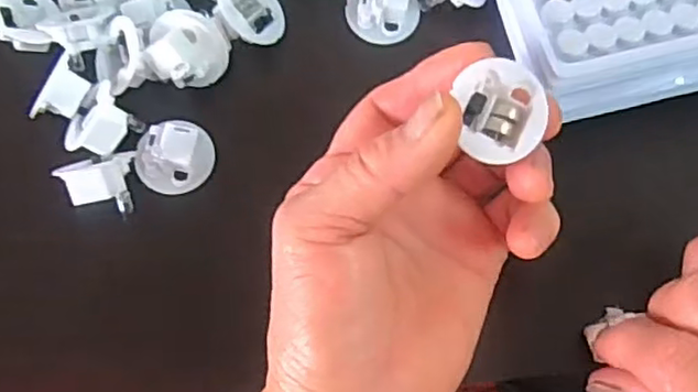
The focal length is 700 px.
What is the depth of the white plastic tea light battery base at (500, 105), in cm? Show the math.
Opposite edges: (500, 57), (500, 166)
Physical size: about 3.6 cm
Apparent size = 166 - 57 = 109 px
Distance from the camera = focal length * physical size / apparent size = 700 * 3.6 / 109 = 23.1 cm
